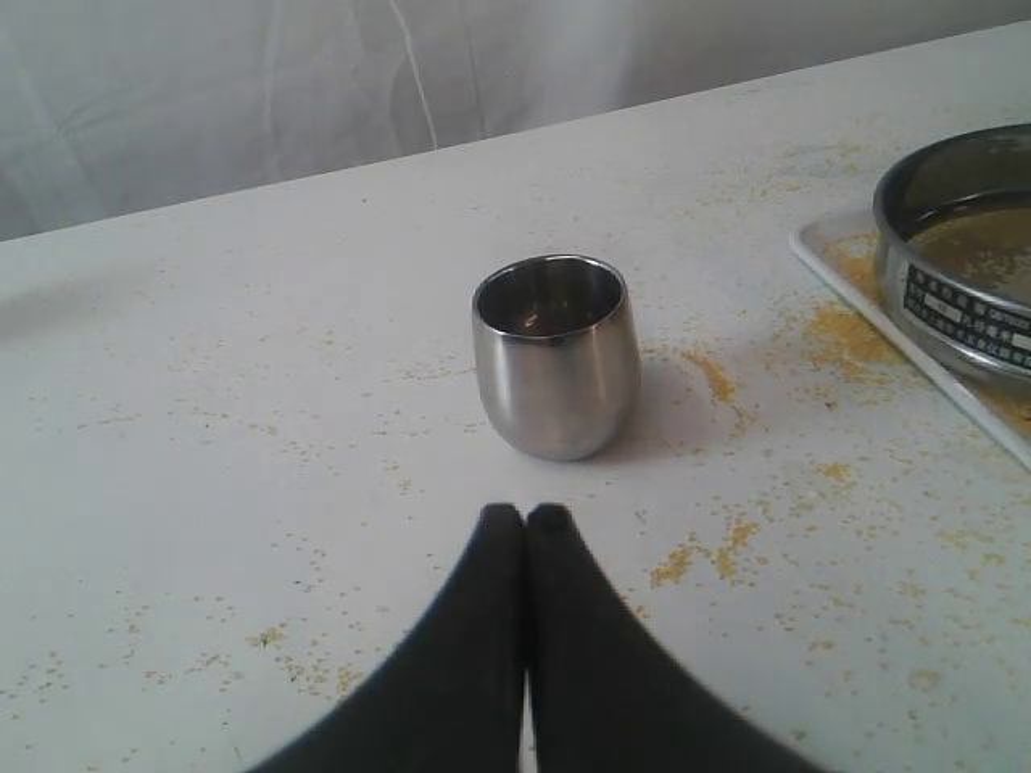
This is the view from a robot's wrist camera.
Of the two upright gridlines in a rule-of-thirds overlay, which one, right or left, is more distant from the sieve?
=> Left
Hooking the sieve and towing it leftward across the picture would take it which way, toward the centre or away from the centre?
=> Toward the centre
